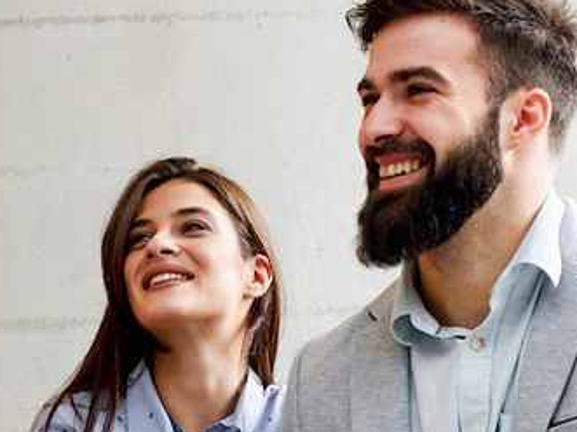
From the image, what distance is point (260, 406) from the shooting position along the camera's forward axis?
7.98ft

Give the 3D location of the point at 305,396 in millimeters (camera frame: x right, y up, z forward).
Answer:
(23, -232, 2095)

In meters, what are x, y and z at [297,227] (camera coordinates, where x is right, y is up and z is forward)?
(0.02, -0.03, 3.58)

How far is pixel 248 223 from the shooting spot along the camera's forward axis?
261cm

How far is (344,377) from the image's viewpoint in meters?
2.05

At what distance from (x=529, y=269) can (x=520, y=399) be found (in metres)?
0.18

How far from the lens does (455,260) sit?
2.09 meters

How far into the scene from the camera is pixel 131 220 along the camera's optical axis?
2.58m

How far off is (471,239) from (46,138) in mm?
1687

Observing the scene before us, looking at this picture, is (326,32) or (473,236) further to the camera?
(326,32)

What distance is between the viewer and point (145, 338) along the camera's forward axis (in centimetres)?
254

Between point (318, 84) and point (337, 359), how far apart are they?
166 centimetres

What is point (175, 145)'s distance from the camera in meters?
3.62

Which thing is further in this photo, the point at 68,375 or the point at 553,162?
the point at 68,375

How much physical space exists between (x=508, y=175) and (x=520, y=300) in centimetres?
20

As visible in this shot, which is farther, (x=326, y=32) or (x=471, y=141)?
(x=326, y=32)

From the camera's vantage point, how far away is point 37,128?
3.58 meters

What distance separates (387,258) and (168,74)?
1.66 metres

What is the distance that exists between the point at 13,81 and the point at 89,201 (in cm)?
33

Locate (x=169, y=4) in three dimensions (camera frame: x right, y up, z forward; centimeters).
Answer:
(-27, 48, 371)

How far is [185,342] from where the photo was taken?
97.2 inches
